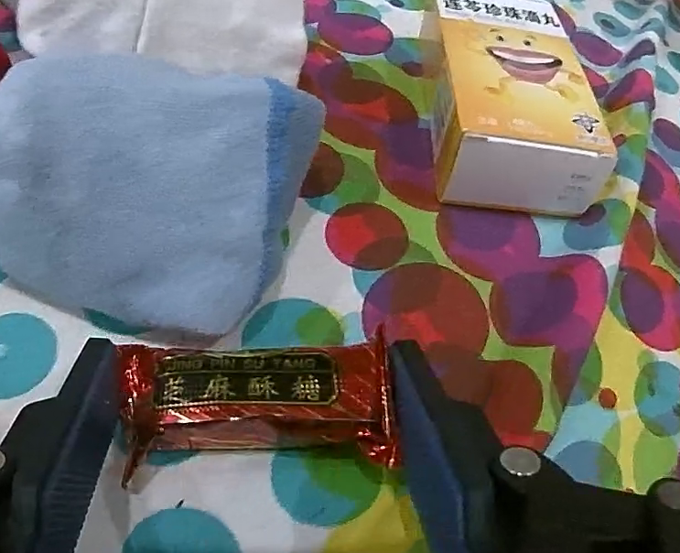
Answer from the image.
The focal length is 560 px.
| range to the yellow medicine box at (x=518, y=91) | 0.157 metres |
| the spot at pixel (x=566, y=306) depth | 0.146 metres |
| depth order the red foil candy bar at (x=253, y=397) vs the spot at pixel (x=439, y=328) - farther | the spot at pixel (x=439, y=328) |
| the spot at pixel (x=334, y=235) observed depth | 0.156 metres |
